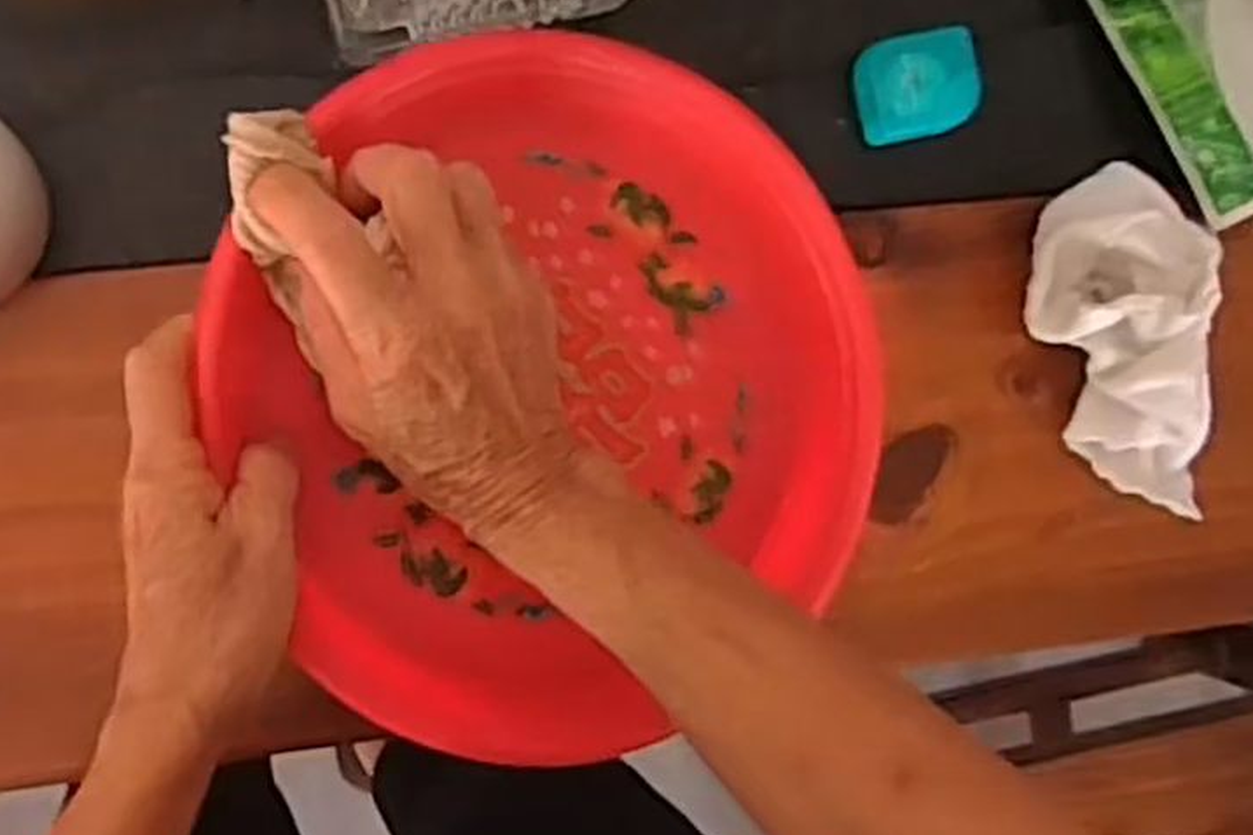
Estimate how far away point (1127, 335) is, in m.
0.48
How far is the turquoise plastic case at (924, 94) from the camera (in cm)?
51.3
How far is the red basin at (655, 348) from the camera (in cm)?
46.6
